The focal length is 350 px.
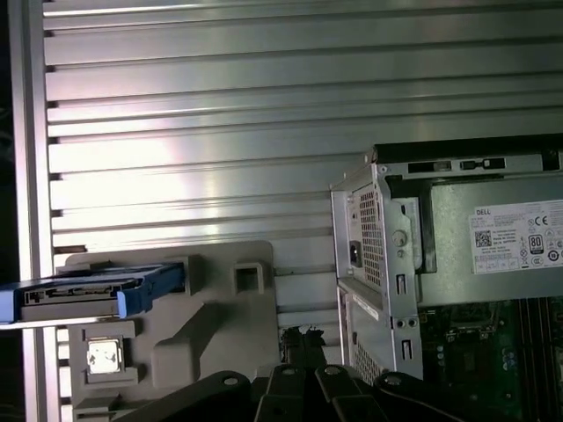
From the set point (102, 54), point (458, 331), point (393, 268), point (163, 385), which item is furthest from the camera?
point (102, 54)

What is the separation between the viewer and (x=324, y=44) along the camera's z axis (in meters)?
0.384

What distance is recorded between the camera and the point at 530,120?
15.13 inches

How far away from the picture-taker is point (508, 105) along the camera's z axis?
0.385 meters

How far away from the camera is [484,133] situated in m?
0.383

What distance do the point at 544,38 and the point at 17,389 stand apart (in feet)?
2.282

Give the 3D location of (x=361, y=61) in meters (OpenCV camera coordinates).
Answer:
(0.090, -0.171, 0.384)

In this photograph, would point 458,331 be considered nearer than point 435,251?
No

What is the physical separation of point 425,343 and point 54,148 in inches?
17.41

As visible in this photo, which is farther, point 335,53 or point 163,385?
point 335,53

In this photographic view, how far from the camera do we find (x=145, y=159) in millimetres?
376

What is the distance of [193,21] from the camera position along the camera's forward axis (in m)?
0.383

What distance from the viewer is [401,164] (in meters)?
0.210

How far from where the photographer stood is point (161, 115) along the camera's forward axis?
0.379 meters

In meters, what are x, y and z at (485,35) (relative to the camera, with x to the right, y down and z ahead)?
(0.230, -0.203, 0.388)

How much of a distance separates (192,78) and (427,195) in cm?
28.7

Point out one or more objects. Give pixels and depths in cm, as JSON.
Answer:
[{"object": "grey holder block", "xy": [220, 309], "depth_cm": 36.5}, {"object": "small chip", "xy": [105, 355], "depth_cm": 34.7}, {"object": "disk", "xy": [84, 295], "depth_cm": 21.6}]

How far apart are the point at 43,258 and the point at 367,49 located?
42.0 cm
